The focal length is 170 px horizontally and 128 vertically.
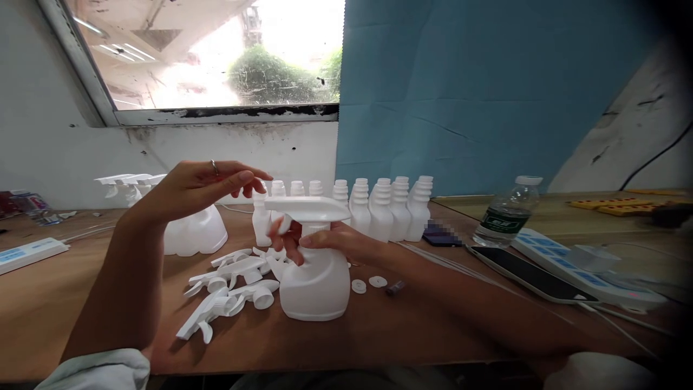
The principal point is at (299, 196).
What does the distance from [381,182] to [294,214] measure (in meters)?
0.293

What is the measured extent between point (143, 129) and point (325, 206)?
2.673ft

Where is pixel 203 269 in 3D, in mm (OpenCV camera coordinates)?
(-219, 222, 393)

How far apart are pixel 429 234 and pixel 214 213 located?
0.590m

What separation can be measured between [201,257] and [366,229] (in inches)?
16.54

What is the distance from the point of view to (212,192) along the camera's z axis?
0.577ft

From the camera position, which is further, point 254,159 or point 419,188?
point 254,159

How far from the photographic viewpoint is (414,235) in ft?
1.430

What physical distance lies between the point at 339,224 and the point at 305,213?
0.163 ft

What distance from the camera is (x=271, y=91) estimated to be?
0.602m

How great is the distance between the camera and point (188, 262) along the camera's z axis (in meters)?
0.417

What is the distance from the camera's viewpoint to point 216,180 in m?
0.176

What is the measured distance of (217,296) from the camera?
29.0cm

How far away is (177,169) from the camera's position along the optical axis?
0.171m

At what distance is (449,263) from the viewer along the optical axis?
36.6 centimetres

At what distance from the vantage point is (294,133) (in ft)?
2.050

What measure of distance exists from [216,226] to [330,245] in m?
0.385

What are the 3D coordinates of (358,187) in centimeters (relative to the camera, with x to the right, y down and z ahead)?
(13.9, -2.4, 40.2)

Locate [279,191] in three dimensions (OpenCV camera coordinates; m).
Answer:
(-0.045, -0.013, 0.400)
